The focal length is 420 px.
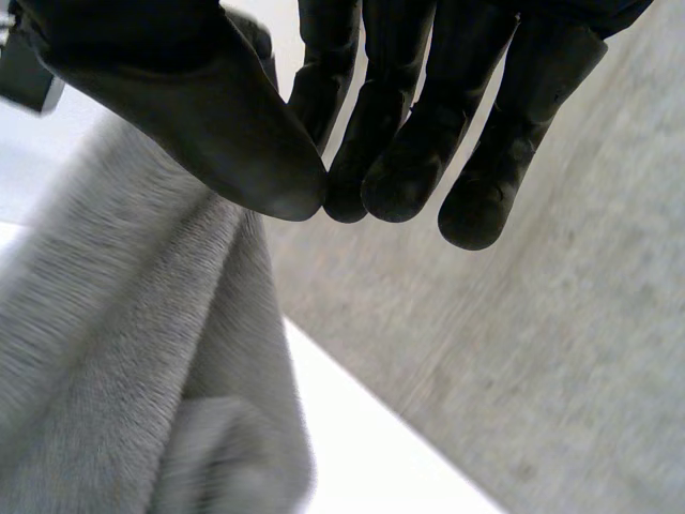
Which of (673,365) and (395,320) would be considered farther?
(395,320)

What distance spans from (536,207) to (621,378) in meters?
0.288

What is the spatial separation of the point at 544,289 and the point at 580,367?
0.128m

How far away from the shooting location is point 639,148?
640mm

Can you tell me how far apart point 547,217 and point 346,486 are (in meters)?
0.514

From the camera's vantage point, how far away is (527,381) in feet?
2.205

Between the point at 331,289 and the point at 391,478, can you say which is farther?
the point at 331,289

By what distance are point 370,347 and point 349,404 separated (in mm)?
131

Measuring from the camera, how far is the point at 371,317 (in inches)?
32.74

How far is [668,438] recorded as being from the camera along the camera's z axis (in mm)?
571

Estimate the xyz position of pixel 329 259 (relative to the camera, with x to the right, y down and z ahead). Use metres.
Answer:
(-0.020, 0.013, 0.905)

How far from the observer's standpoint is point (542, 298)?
2.230ft

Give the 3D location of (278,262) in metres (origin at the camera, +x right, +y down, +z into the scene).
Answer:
(-0.138, 0.022, 0.977)

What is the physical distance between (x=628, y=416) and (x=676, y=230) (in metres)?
0.275

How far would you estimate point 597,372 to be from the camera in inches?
24.58

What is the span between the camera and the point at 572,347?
0.647 metres

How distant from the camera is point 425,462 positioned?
0.674 m

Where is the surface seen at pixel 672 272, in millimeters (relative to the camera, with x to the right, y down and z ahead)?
(477, 27, 596)

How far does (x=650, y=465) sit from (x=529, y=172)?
465 mm

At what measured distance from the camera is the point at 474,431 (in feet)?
2.298

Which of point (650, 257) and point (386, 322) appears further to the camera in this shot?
point (386, 322)
